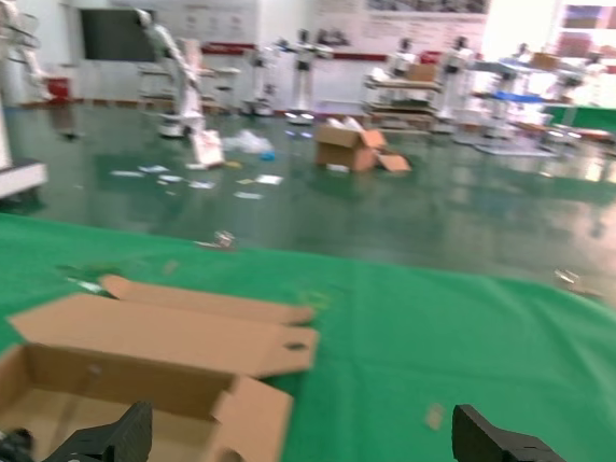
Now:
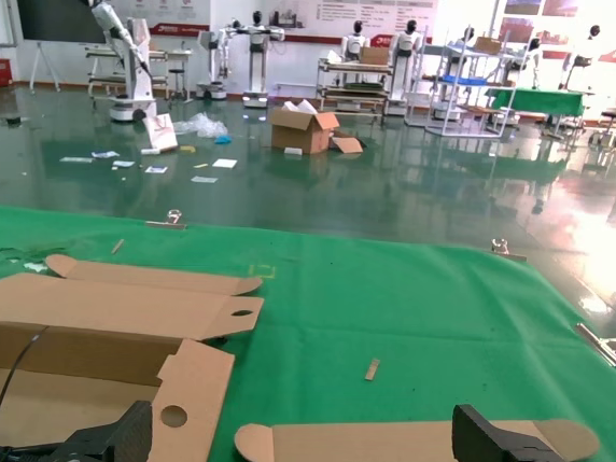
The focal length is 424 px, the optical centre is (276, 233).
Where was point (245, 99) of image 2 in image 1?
[290, 116]
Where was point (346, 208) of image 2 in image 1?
[391, 227]
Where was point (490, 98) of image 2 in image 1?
[546, 116]
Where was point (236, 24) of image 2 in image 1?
[283, 42]
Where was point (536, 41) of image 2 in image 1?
[598, 56]
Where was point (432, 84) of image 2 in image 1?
[482, 101]
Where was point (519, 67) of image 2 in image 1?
[578, 83]
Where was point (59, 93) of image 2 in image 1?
[114, 109]
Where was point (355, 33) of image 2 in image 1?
[403, 50]
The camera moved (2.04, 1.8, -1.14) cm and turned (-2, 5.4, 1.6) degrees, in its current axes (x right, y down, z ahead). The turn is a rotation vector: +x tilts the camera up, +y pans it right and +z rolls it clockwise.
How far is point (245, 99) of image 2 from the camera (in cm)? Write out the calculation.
In image 1: (290, 116)
Lens distortion: small
Without the rotation = (290, 116) rotated by (2, -5.4, -1.6) degrees = (246, 100)
Shift in x = 246 - 245 = 1 px, too small to triangulate
Depth by eye ≈ 577.6 cm
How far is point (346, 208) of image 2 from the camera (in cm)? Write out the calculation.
In image 1: (391, 227)
Lens distortion: small
Without the rotation = (391, 227) rotated by (2, -5.4, -1.6) degrees = (349, 210)
Shift in x = 349 - 346 = 3 px, too small to triangulate
Depth by eye ≈ 296.2 cm
